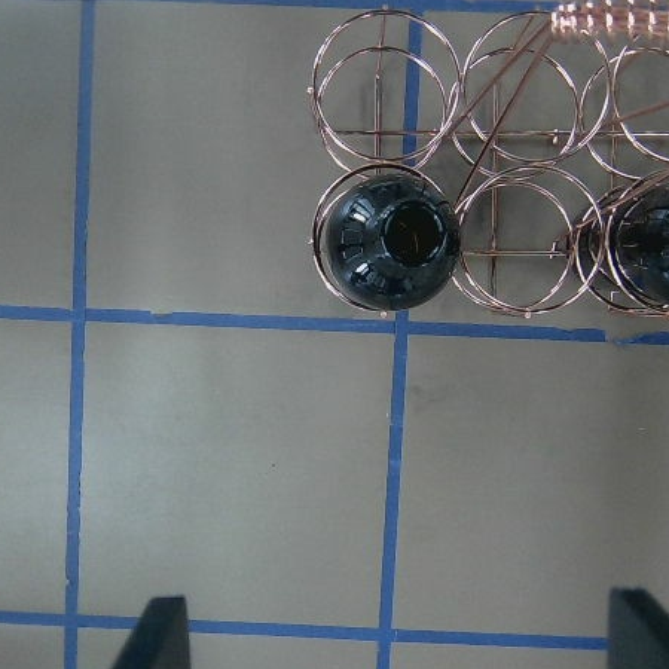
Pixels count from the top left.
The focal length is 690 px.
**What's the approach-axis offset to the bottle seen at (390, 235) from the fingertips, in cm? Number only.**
11.2

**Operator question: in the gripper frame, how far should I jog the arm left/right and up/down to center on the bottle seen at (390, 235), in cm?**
right: 0.6, up: 9.4

